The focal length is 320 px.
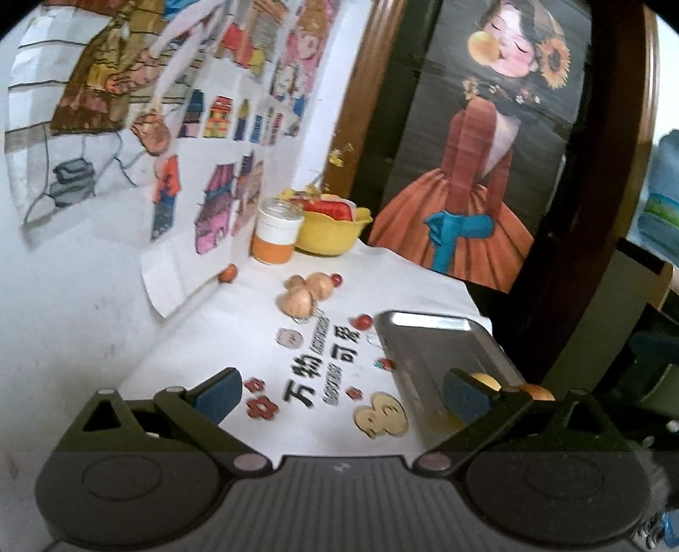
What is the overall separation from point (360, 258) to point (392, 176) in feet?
1.281

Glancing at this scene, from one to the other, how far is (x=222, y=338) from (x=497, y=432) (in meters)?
0.332

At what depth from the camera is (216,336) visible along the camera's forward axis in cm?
34.6

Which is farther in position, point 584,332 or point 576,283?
point 576,283

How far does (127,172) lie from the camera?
7.28 inches

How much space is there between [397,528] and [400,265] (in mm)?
736

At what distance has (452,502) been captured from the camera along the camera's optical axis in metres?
0.044

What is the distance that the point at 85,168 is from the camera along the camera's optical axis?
14.0 cm

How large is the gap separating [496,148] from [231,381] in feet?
3.506

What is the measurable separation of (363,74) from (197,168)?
0.572 meters

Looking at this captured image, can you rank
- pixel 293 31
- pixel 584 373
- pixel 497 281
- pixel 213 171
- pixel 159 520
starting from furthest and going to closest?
pixel 497 281 → pixel 584 373 → pixel 293 31 → pixel 213 171 → pixel 159 520

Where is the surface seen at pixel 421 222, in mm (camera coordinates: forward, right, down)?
(1007, 263, -242)

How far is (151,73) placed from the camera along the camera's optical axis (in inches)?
6.13

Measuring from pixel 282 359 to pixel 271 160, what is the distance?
1.178ft

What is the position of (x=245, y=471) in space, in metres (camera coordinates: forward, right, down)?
(0.055, -0.020, 0.036)

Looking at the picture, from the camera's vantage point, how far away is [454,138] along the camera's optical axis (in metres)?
0.870

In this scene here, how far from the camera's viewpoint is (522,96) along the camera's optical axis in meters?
0.776

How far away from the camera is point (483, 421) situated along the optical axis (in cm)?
7.7

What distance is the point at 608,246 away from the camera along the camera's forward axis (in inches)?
28.33

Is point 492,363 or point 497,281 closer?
point 492,363

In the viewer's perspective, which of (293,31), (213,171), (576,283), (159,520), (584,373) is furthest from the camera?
(576,283)

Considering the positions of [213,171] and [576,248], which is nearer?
[213,171]

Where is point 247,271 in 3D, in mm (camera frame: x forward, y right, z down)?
(511, -159, -40)
